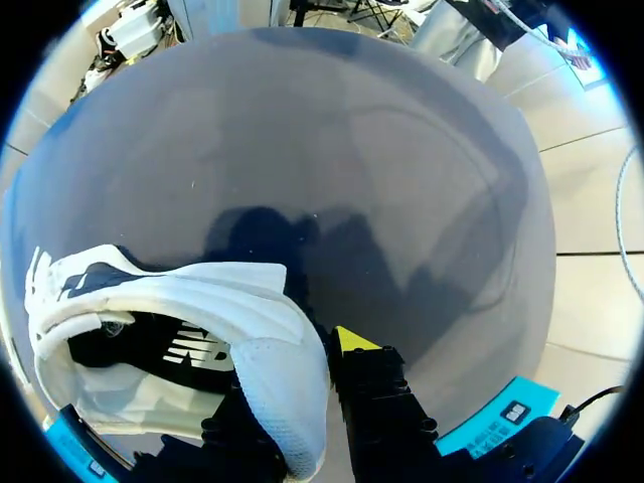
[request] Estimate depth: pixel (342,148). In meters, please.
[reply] 0.175 m
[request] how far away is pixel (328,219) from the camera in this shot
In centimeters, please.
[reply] 17.0 cm
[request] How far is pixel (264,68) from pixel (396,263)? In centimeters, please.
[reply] 24.2 cm
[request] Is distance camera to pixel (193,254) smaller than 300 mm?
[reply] Yes
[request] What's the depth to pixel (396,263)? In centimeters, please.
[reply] 18.1 cm
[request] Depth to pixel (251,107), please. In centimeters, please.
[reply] 15.9 cm
